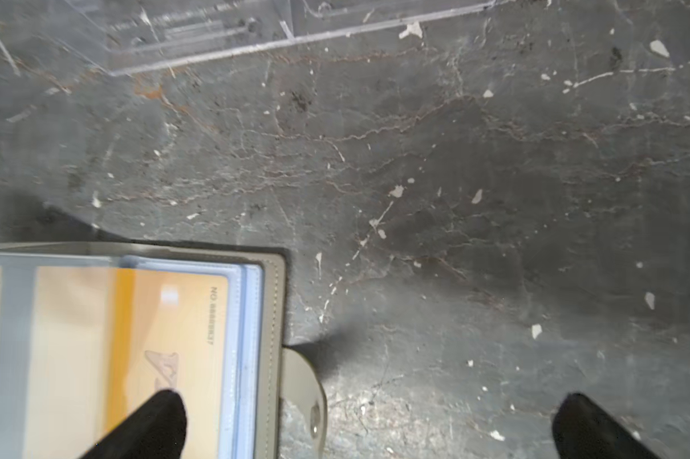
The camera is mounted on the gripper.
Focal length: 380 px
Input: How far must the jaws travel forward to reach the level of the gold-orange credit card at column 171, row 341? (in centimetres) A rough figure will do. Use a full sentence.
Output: The fingertips would come level with the gold-orange credit card at column 171, row 341 after a forward move of 7 centimetres.
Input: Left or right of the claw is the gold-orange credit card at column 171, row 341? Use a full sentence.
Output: To bring the tool in line with the gold-orange credit card at column 171, row 341, nudge it left.
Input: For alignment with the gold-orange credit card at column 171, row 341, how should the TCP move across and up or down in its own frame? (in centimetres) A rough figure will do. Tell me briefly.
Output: Move 10 centimetres left and 5 centimetres down.
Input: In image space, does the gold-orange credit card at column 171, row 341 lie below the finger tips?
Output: No.
